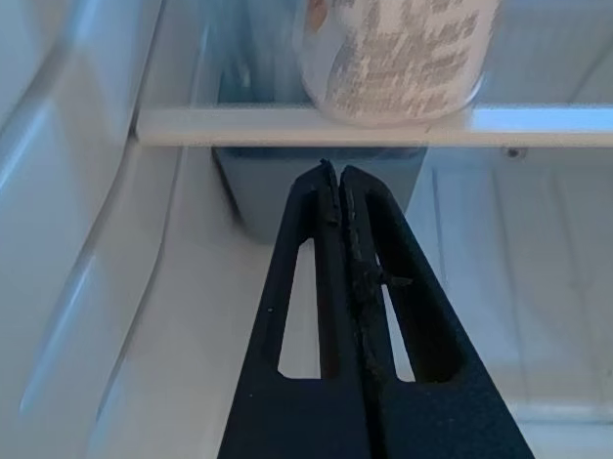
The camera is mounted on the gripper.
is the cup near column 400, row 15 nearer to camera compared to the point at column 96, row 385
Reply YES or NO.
YES
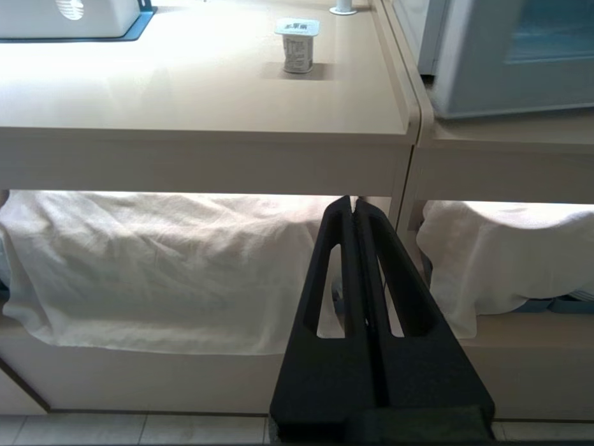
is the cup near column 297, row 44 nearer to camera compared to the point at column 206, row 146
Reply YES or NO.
NO
